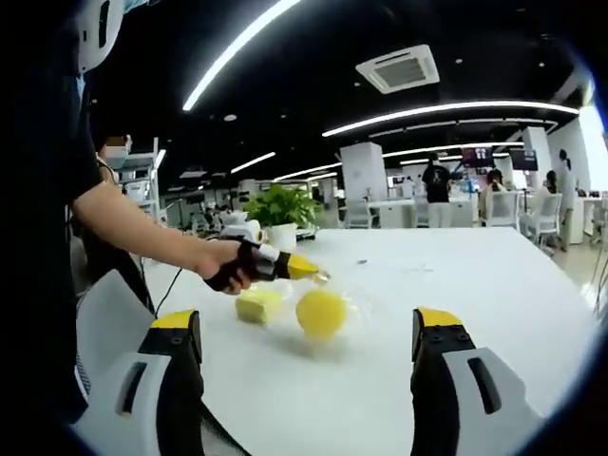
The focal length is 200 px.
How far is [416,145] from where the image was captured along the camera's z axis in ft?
16.941

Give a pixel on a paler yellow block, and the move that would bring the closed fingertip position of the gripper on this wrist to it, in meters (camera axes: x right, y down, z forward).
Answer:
(256, 307), offset (-0.110, 0.113, 0.250)

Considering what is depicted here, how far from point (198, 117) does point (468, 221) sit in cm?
487.7

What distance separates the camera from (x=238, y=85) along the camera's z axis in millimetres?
2354

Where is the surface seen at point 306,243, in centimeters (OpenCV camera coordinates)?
(0.5, 10.1, 106.7)

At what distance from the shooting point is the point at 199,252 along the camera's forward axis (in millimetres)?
290

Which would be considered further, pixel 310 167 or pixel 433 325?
pixel 310 167

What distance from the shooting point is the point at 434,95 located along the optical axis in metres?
2.520

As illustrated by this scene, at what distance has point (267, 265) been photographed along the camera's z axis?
0.314 metres

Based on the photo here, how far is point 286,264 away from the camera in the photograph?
1.014 ft

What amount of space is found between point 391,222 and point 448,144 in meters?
4.172

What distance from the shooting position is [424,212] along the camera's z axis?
107.41 inches

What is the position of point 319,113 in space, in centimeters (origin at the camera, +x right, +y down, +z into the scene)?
(28.2, -221.2, 356.1)

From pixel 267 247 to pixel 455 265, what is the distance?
1.712 feet

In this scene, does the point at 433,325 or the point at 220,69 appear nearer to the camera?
the point at 433,325

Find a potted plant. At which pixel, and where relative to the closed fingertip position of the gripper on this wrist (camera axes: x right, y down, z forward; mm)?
(280, 211), offset (-123, -116, 778)

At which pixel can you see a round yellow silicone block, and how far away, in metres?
(320, 313), 0.271 metres

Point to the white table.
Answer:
[475, 275]

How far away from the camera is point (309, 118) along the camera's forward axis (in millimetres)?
3718

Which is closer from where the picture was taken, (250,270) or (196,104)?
(250,270)

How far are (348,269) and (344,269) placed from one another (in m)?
0.012
